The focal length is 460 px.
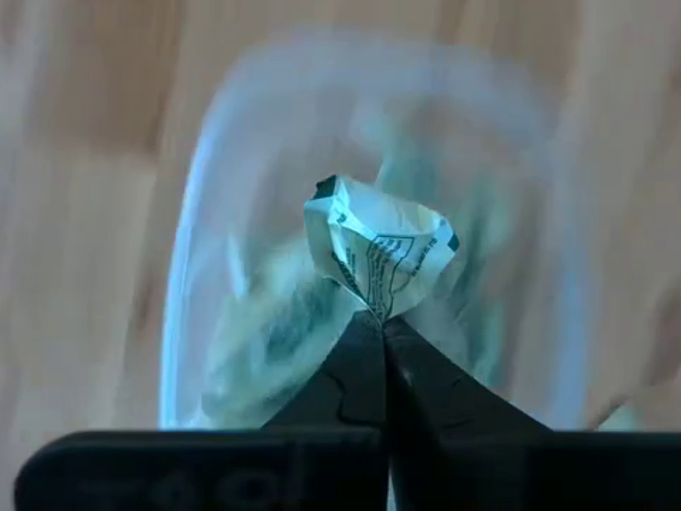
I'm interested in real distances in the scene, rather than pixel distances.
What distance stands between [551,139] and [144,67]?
0.456 ft

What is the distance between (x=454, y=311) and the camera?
159 millimetres

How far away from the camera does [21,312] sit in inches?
5.26

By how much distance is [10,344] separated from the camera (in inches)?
5.25

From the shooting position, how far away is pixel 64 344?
136 mm

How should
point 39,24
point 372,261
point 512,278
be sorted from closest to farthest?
point 372,261 < point 39,24 < point 512,278

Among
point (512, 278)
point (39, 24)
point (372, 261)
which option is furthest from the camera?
point (512, 278)

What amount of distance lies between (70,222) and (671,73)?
21.9cm

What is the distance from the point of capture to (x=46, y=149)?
13.4 cm

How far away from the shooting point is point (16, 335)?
0.134 meters

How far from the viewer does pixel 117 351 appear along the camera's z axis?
0.139 metres

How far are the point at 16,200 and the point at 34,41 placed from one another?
0.046 metres

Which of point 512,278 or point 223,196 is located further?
point 512,278

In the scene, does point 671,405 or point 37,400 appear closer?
point 37,400

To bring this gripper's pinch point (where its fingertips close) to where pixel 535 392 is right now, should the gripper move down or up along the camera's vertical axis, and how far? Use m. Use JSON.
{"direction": "down", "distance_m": 0.030}

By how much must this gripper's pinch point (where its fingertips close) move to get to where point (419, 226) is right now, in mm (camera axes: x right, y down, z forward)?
(10, -27, 6)

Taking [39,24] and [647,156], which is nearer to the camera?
[39,24]

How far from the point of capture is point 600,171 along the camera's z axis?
6.70 inches

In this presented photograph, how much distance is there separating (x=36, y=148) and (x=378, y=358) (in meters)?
0.119

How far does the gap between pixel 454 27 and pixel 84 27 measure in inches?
4.62

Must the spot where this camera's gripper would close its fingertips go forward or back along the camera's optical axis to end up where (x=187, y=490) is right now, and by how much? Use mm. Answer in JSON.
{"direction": "back", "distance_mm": 74}

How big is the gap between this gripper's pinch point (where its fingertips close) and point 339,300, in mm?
34

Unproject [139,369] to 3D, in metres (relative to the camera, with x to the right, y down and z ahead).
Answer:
(-0.062, 0.035, 0.141)

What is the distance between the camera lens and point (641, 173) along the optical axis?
0.570 ft

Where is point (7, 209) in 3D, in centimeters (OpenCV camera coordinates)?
(-9.7, -1.3, 13.2)

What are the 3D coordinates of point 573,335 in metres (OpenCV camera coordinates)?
(0.087, 0.030, 0.169)

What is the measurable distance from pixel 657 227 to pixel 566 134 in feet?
0.173
